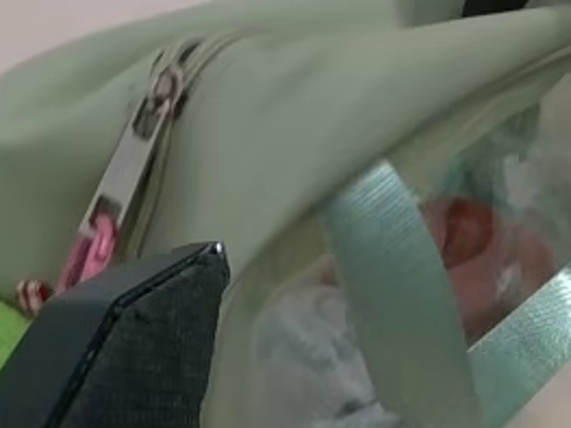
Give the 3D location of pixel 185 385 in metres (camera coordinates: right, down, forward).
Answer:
(-0.010, 0.018, 0.091)

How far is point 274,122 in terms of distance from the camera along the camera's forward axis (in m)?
0.182

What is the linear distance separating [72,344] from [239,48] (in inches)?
5.00

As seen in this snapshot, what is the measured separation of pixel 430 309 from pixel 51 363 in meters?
0.138

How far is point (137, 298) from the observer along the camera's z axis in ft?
0.275

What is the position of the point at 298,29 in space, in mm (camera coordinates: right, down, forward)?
(4, -47, 220)

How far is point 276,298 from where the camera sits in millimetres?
185

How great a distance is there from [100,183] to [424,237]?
0.070m

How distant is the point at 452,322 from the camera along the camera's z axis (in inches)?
7.99

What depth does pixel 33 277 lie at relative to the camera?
0.192 meters

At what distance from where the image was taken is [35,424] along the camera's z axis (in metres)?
0.067

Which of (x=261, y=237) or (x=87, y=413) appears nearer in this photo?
(x=87, y=413)

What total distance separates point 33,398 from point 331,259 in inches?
5.07

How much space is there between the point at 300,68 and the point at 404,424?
130mm

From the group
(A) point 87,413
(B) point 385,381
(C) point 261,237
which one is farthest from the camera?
(B) point 385,381

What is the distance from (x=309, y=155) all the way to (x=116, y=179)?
39mm

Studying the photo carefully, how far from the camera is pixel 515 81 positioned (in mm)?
225

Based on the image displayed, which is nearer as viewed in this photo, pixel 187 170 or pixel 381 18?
pixel 187 170

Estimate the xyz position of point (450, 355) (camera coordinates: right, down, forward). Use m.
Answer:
(0.040, 0.035, 0.207)

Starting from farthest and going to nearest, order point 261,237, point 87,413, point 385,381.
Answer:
point 385,381 → point 261,237 → point 87,413

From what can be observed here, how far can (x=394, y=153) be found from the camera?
0.648 ft

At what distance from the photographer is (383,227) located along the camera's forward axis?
191 mm
